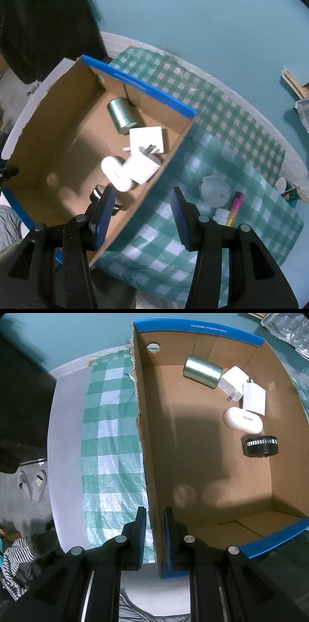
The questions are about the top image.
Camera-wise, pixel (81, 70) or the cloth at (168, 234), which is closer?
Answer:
The nearer one is pixel (81, 70).
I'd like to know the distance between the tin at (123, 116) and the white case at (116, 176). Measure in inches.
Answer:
Roughly 4.2 in in a straight line.
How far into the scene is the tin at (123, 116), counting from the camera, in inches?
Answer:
Somewhere near 10.0 in.
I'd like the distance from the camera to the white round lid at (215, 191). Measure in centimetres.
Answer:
Maybe 26.1 cm.
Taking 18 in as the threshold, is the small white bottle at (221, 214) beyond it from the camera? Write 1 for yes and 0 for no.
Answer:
0
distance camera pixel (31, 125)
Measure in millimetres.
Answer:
Depth: 185 mm.
